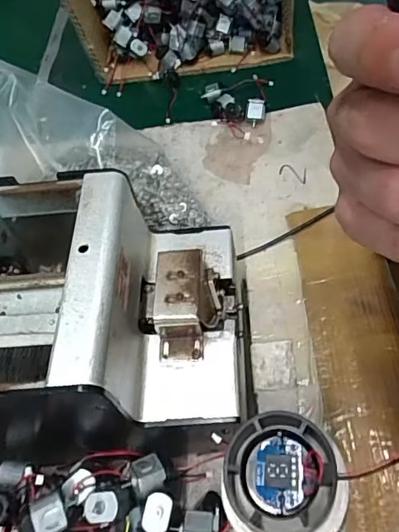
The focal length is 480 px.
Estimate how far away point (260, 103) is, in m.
0.49
